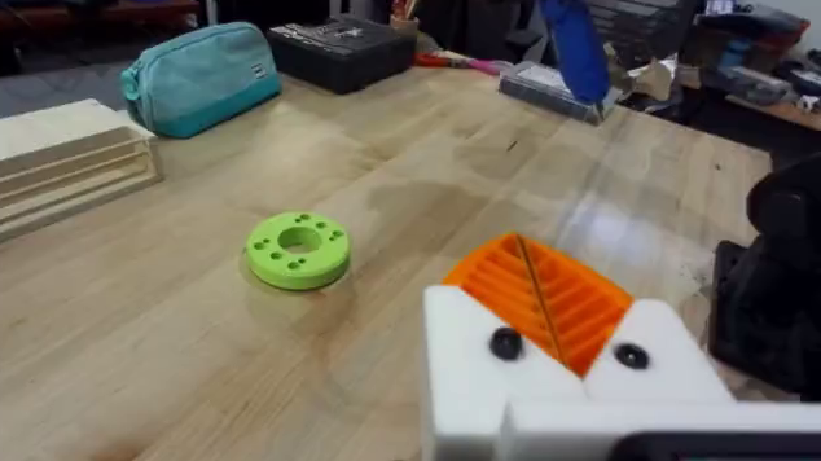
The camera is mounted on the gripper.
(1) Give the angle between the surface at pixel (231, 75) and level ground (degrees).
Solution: About 66 degrees.
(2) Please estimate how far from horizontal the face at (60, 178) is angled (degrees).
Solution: About 80 degrees.
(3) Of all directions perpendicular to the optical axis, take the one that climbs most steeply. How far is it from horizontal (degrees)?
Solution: About 54 degrees.
